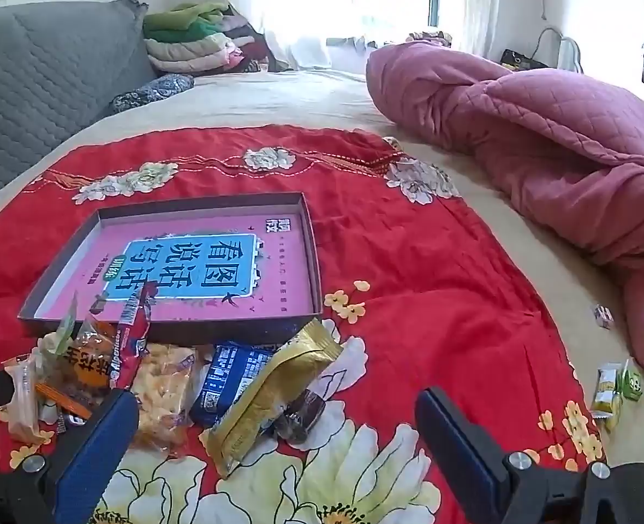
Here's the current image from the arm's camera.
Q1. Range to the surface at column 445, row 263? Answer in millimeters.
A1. 383

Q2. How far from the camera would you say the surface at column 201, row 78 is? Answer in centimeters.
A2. 149.7

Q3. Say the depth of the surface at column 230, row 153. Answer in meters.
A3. 0.606

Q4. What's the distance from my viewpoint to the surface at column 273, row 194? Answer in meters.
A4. 0.438

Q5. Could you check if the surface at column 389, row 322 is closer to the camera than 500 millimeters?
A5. yes

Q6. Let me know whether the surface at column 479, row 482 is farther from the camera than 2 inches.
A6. yes

